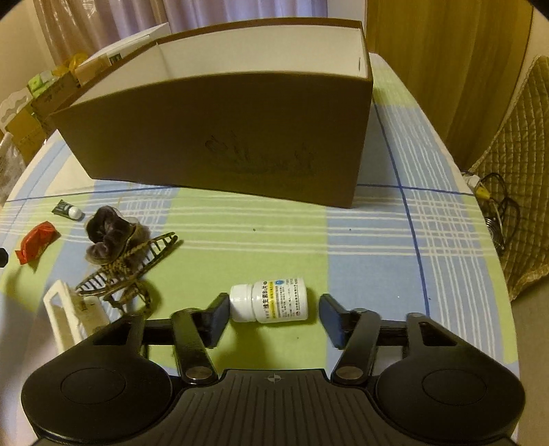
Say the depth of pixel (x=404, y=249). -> about 18.7 cm
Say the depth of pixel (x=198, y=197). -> about 24.0 cm
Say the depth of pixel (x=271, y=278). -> about 18.6 cm
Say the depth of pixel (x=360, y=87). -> about 12.1 cm
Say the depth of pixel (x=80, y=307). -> about 15.8 cm
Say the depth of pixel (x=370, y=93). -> about 12.3 cm
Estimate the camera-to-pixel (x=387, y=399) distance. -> about 4.5 cm
